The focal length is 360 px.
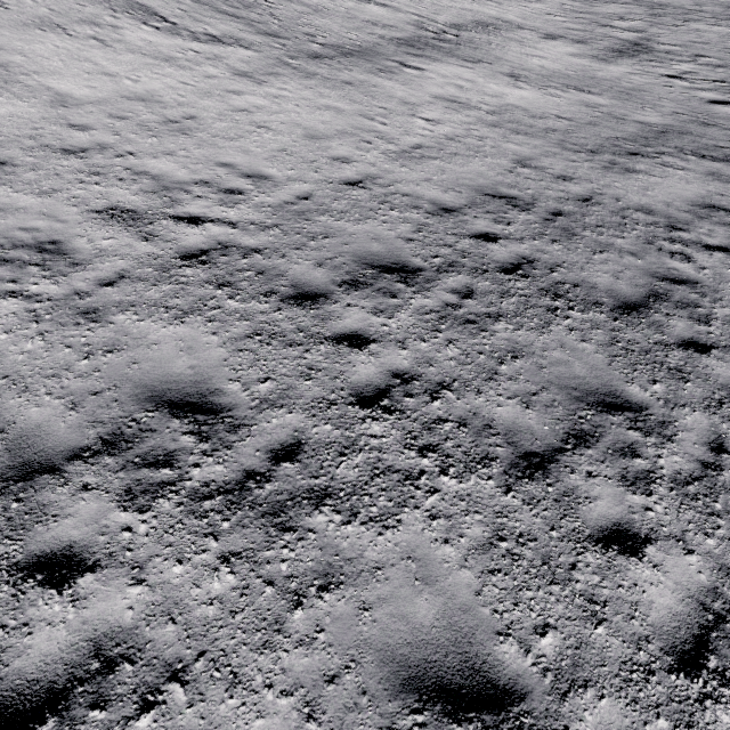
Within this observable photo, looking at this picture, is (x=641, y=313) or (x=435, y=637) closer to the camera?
(x=435, y=637)

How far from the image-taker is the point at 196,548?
364cm

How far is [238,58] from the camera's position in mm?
11414

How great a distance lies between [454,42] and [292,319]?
1753 cm

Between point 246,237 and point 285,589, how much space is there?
577 cm

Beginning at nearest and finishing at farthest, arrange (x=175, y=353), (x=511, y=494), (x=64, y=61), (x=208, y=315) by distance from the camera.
(x=511, y=494) < (x=175, y=353) < (x=208, y=315) < (x=64, y=61)

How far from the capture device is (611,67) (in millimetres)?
16719

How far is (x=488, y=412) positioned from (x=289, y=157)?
7.52 m

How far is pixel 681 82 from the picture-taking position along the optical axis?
1647cm

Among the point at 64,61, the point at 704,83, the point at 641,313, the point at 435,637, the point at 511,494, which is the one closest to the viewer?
the point at 435,637

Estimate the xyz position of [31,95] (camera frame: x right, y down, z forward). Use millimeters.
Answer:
(-7720, -6242, 8445)

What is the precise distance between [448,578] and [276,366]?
3.30 meters

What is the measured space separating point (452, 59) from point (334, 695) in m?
19.1

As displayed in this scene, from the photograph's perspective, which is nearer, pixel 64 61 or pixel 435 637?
pixel 435 637

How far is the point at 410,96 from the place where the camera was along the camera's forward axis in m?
11.8

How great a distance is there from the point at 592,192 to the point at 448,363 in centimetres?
748

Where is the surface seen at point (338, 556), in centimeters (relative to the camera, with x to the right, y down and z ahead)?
(-27, 195, 373)

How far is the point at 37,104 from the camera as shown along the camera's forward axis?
8320 millimetres

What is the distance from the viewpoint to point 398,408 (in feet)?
16.0

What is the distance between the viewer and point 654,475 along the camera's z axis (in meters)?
4.66

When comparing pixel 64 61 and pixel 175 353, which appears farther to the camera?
pixel 64 61

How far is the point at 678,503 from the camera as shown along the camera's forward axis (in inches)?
175

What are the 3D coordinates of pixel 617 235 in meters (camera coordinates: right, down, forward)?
(5.66, -2.90, 8.18)
